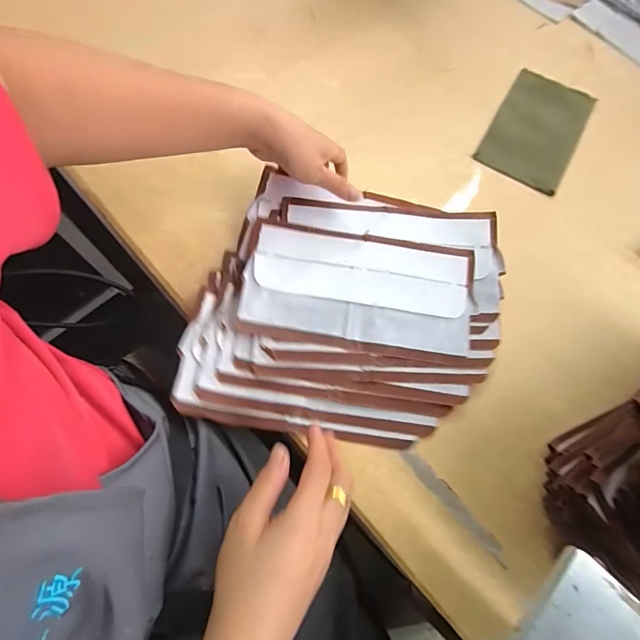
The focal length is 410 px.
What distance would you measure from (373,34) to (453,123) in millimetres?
188

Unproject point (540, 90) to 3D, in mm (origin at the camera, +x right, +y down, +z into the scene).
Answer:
(294, -306, 543)

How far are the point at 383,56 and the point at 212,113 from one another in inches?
13.41

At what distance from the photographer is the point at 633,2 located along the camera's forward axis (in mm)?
592

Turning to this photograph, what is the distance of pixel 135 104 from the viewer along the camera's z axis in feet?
0.984

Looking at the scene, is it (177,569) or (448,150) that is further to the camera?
(448,150)

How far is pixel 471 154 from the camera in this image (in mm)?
504

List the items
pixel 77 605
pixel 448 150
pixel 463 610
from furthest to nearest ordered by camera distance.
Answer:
pixel 448 150 → pixel 463 610 → pixel 77 605

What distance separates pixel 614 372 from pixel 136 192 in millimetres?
563

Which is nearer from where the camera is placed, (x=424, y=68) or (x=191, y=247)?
(x=191, y=247)

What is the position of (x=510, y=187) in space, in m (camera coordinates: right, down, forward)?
(0.228, -0.158, 0.487)

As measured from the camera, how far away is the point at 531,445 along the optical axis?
0.392 meters

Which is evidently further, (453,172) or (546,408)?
(453,172)

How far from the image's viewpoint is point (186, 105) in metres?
0.317

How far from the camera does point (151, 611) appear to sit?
0.238 metres

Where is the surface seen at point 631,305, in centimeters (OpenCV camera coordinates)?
(34.2, -1.6, 44.8)

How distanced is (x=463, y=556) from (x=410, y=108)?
50.8cm

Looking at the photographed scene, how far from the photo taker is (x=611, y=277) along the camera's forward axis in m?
0.455

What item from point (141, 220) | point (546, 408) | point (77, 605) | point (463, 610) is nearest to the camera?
point (77, 605)

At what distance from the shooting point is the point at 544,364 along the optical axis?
1.382 feet

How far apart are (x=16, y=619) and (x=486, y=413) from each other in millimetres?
371

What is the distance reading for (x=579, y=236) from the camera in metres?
0.467

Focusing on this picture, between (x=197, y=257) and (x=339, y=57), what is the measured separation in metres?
0.359
